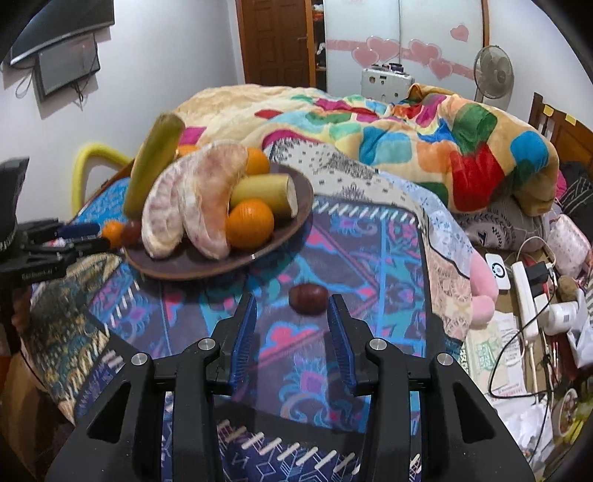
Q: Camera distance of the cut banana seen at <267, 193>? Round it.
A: About 7 inches.
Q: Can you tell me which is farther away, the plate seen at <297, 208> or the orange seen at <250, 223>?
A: The plate.
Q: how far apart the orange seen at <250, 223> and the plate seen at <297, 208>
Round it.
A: About 2 inches.
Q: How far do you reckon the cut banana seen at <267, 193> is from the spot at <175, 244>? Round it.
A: About 3 inches.
